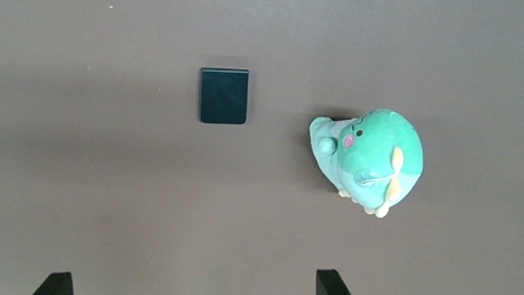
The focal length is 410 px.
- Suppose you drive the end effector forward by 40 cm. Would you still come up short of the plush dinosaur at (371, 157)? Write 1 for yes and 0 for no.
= 0
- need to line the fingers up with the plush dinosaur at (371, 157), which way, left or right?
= right
